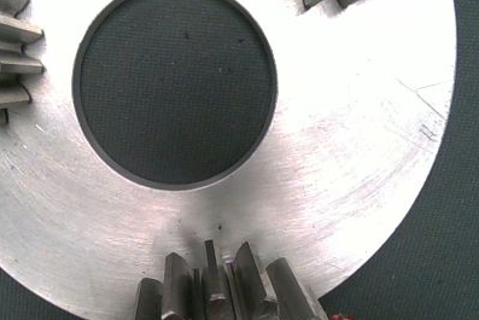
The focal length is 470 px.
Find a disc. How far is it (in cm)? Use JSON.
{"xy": [336, 170], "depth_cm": 12.2}
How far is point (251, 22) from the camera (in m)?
0.115
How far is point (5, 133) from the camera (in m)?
0.120
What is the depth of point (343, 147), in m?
0.120
